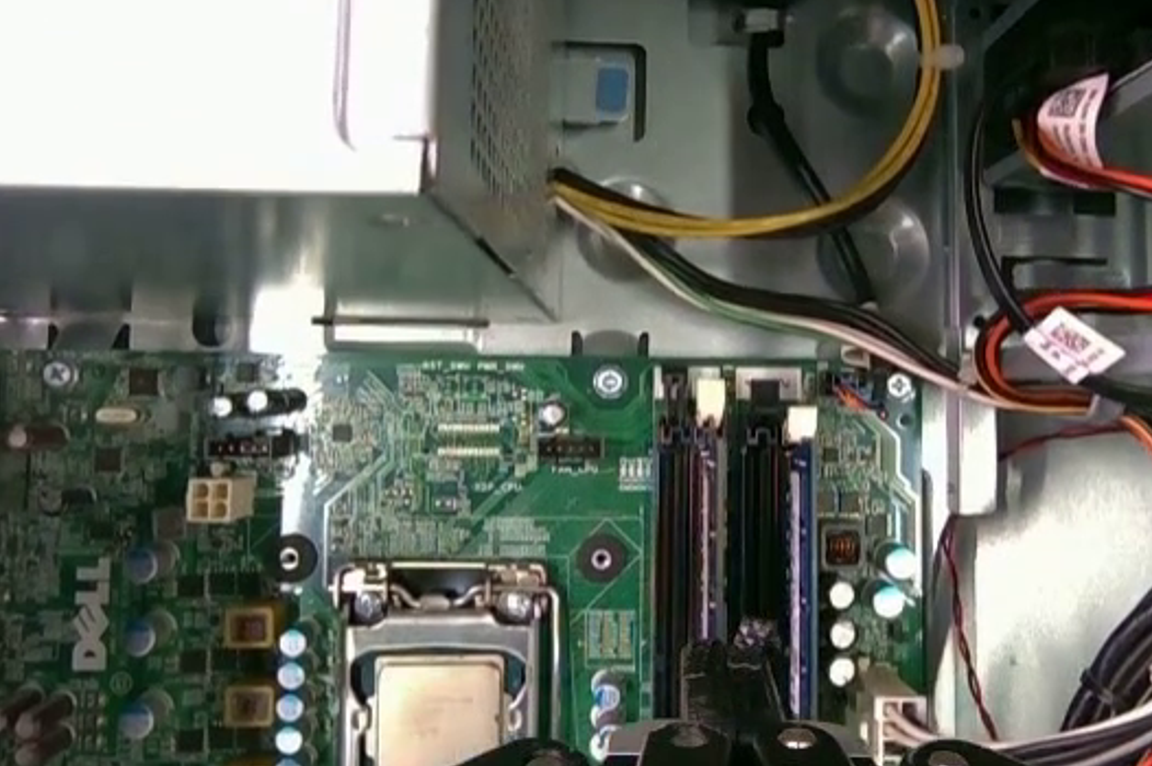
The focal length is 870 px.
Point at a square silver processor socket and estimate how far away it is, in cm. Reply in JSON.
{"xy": [439, 705], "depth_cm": 20.3}
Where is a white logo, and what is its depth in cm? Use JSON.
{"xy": [93, 578], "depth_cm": 20.6}
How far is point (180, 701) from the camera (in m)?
0.206
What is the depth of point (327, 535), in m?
0.210
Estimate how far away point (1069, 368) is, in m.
0.161
